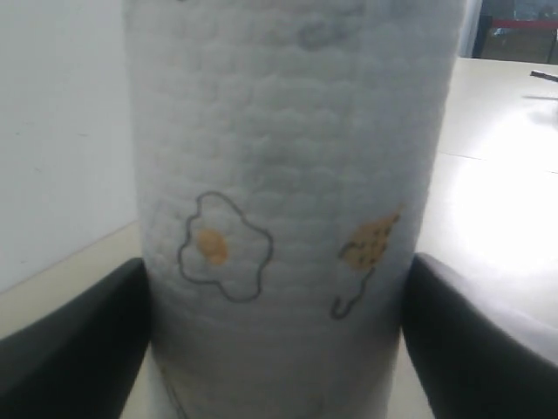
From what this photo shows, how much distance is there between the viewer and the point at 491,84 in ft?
4.025

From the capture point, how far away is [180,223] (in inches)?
3.17

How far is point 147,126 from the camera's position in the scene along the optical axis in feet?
0.259

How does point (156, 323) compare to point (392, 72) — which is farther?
point (156, 323)

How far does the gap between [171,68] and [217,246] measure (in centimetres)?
3.2

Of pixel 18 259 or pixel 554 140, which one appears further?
pixel 554 140

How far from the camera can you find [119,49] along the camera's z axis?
371 mm

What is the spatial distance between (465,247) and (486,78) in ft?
3.580

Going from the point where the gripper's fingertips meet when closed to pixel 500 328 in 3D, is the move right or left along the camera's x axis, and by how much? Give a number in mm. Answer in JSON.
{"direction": "right", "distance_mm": 37}

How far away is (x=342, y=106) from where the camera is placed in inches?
2.72

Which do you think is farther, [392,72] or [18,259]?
[18,259]

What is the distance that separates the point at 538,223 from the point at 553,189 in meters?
0.115

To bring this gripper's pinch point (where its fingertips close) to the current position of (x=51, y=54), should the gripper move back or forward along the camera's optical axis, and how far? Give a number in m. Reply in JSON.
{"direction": "forward", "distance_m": 0.200}

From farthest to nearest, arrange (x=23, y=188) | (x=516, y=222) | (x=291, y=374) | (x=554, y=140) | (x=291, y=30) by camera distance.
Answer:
(x=554, y=140) → (x=516, y=222) → (x=23, y=188) → (x=291, y=374) → (x=291, y=30)

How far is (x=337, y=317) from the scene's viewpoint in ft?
0.275

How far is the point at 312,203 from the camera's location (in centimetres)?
7.4

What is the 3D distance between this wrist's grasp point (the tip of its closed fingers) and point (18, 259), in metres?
0.298

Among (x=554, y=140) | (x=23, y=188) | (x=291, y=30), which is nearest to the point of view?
(x=291, y=30)

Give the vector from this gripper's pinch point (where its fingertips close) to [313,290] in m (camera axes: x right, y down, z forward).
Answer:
(0.005, -0.013, -0.040)

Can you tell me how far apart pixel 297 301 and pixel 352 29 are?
48 millimetres

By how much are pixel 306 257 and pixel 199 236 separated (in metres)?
0.020

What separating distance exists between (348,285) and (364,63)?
0.041 metres

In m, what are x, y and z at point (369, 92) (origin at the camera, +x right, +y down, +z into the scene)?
(0.015, -0.016, 0.070)

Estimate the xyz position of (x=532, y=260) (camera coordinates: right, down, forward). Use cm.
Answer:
(23.0, 6.3, 39.1)

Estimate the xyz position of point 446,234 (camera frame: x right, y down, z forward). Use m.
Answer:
(0.169, 0.044, 0.431)

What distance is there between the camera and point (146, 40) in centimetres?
7.3

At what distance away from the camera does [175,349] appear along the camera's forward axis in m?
0.094
